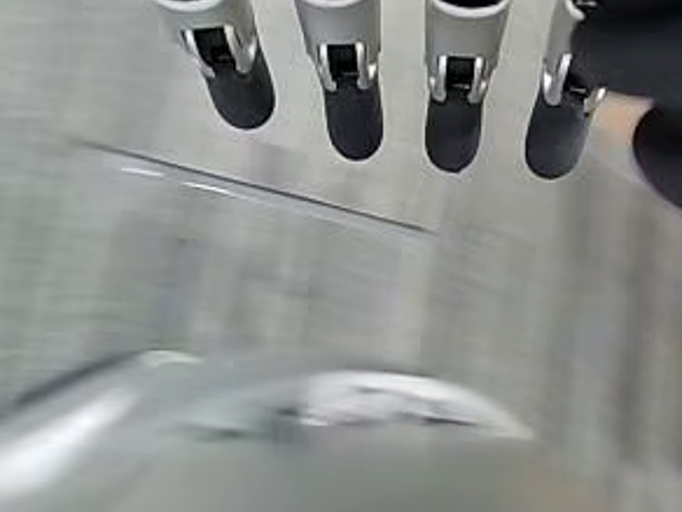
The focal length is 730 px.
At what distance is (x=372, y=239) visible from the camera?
0.64m

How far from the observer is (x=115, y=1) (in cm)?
64.5

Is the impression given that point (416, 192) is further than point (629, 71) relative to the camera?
Yes

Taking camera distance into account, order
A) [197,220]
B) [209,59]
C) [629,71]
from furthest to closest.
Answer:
[197,220]
[209,59]
[629,71]

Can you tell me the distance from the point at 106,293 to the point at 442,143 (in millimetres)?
457

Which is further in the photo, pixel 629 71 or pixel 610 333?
pixel 610 333

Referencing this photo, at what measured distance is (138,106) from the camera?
0.62 meters

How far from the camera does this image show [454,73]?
0.516ft

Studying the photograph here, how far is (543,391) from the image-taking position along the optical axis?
2.091 feet

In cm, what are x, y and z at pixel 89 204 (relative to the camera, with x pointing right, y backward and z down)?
(-19.3, -59.3, -3.8)

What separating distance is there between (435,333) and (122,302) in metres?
0.26

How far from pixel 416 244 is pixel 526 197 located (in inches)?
4.82

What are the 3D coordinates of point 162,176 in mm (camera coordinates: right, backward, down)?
(-142, -613, -62)

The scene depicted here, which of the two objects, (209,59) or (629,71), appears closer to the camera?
(629,71)

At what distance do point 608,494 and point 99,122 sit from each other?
21.07 inches

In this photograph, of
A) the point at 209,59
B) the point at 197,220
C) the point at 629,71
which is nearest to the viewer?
the point at 629,71

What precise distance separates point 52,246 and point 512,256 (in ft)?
1.27

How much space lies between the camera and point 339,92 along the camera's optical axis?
0.16 m

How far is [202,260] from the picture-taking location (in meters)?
0.60

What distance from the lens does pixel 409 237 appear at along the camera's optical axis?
0.65m

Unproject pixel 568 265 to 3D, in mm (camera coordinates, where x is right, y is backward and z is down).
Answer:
(215, -678, 9)

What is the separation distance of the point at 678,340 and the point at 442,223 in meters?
0.26

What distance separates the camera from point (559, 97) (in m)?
0.13
